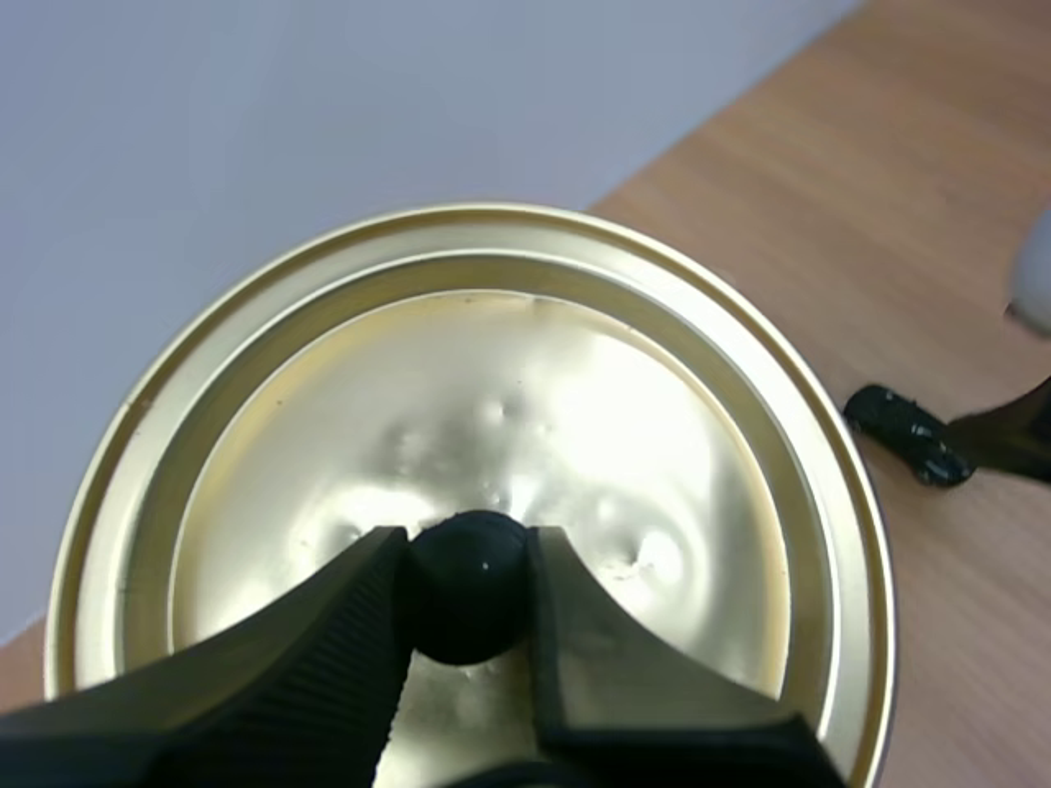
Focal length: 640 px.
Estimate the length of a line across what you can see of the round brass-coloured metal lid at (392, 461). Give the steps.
Real size ~ 16.7 cm
Endpoints: (109, 430), (878, 516)
Size in pixels = sqrt((878 - 109)**2 + (516 - 430)**2) = 774 px
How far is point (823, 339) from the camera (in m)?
0.372
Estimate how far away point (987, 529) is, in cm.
31.4
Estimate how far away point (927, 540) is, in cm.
31.6
